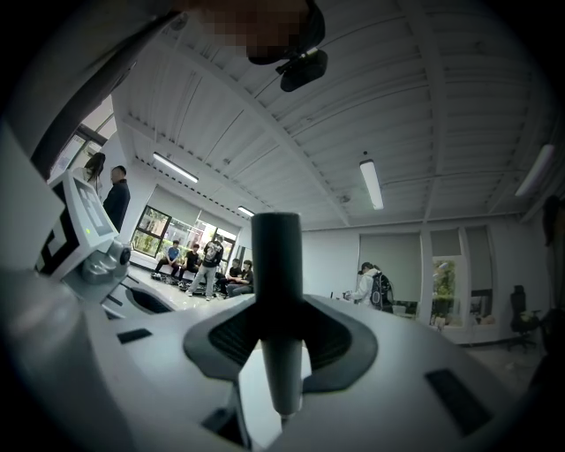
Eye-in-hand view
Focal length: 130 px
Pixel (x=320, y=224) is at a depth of 4.0 m.
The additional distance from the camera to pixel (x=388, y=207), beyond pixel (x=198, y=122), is 0.9 m.
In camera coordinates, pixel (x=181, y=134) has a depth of 1.8 m.
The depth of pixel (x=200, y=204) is 4.1 m.
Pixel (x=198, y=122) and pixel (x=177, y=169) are 1.2 m apart.
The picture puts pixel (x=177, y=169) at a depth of 2.3 m.
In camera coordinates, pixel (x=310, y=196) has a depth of 3.0 m.
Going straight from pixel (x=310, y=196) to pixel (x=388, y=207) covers 1.8 m.
